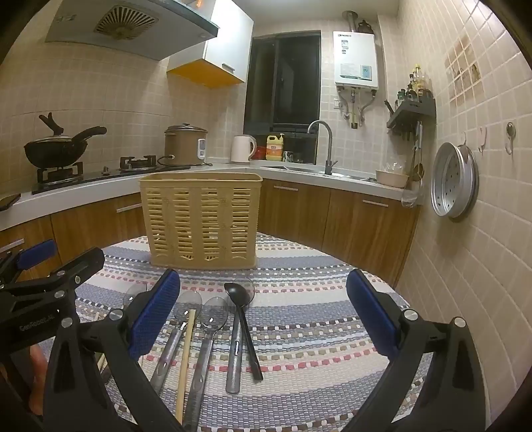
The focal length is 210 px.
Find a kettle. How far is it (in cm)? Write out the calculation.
Position in the image: (242, 143)
Edge pixels: (231, 147), (256, 150)
Size in the image = sqrt((256 - 231)**2 + (150 - 147)**2) = 25 px
Real size ~ 20.0 cm
Distance = focal length * real size / size in the image = 210 * 20.0 / 25 = 168.0 cm
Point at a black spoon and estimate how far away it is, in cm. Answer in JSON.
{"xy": [241, 297], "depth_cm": 24.4}
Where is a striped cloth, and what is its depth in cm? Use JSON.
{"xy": [322, 365], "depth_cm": 16.5}
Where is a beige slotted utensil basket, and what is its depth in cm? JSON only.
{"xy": [200, 218], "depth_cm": 29.1}
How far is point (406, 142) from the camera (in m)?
1.092
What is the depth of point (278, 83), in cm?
159.1
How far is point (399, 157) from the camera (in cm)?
107.7
